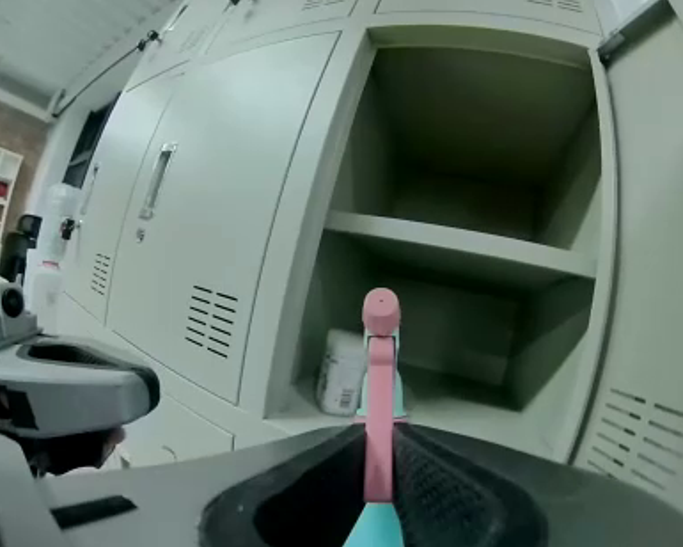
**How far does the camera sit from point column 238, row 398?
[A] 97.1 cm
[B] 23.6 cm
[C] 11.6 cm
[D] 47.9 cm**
[B] 23.6 cm

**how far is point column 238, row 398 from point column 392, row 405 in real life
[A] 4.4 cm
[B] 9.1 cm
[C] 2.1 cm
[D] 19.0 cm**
[D] 19.0 cm

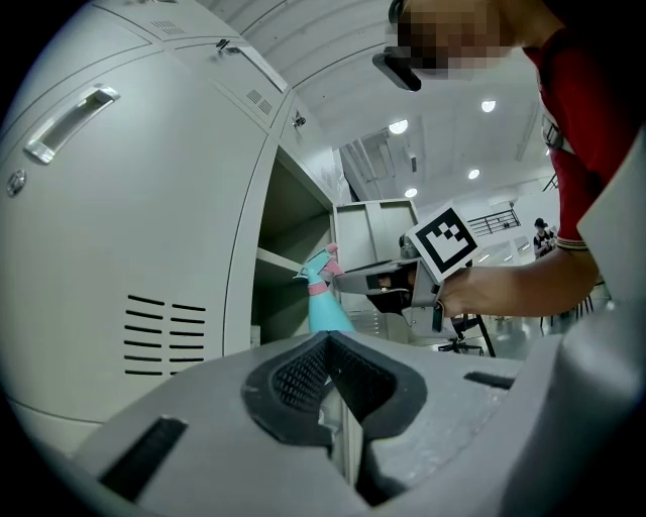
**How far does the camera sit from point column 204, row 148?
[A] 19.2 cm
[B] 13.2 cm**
[B] 13.2 cm

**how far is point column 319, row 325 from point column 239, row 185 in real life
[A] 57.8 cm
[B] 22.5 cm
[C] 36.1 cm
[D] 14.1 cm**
[B] 22.5 cm

